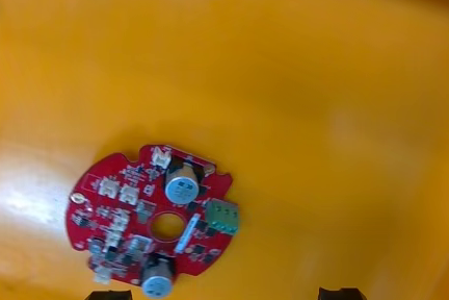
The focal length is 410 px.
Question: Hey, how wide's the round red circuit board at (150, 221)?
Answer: The real width of the round red circuit board at (150, 221) is roughly 91 mm.

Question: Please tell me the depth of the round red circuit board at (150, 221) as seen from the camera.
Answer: Looking through the camera, the round red circuit board at (150, 221) is about 221 mm away.

